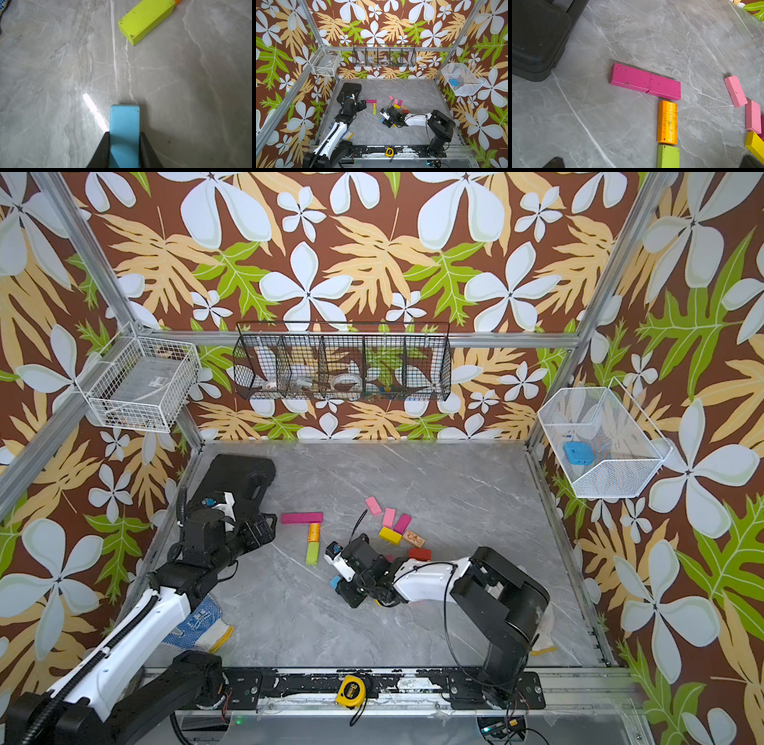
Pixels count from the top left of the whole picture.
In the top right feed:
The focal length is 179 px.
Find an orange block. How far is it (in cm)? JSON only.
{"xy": [667, 122], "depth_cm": 27.2}
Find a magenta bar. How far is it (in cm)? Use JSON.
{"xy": [644, 81], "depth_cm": 27.8}
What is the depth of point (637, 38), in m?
0.319
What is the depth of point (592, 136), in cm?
22.8
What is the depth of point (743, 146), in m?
0.348
